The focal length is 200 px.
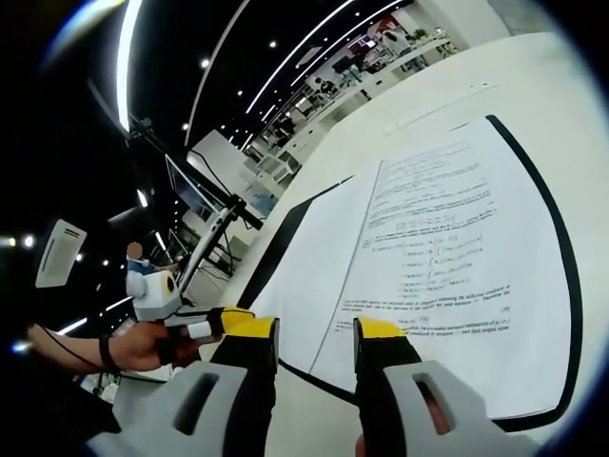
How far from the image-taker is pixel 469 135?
0.163 meters

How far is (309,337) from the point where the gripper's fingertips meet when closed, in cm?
5.8

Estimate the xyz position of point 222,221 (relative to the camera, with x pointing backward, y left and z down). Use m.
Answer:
(-0.495, 0.237, -0.032)

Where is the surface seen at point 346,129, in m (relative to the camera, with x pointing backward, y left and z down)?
(-0.689, -0.133, -0.394)

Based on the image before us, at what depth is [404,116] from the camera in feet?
1.195

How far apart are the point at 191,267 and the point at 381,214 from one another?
0.479 metres

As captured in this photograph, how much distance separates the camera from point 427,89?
1.227 ft

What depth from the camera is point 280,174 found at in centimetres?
328.0

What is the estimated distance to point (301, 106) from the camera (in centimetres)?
481.4

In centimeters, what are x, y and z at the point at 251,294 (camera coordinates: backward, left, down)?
(-36.1, 11.5, 11.7)

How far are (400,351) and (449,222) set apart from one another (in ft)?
0.373

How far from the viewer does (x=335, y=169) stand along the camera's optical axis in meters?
0.461

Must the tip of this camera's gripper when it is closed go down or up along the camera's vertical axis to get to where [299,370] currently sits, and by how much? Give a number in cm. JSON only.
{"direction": "down", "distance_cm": 7.0}

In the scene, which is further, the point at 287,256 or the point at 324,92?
the point at 324,92

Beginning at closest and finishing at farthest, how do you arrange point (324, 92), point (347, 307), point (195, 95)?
point (347, 307)
point (195, 95)
point (324, 92)

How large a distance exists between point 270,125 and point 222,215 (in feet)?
17.389

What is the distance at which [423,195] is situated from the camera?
6.94 inches

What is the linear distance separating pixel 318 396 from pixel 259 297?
21.8 cm

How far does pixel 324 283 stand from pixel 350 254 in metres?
0.041

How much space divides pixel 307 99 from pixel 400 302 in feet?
19.694

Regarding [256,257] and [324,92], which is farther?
[324,92]

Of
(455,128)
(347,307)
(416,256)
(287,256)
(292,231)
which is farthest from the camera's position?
(292,231)

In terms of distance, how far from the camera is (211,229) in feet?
1.613

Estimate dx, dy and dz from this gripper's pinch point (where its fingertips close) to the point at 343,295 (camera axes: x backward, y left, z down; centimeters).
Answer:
(-5.2, -2.5, -0.4)

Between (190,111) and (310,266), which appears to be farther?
(190,111)

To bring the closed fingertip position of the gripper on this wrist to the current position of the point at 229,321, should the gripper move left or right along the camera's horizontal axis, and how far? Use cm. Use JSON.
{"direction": "left", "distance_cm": 11.9}

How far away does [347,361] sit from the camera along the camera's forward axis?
0.125m
